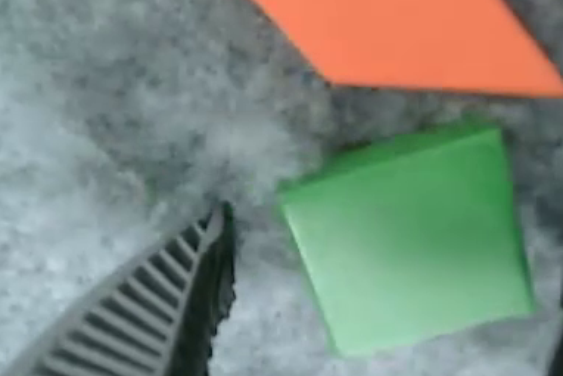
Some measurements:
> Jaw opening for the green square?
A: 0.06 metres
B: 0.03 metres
B
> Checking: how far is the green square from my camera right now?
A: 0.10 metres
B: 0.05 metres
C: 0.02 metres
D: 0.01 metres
A
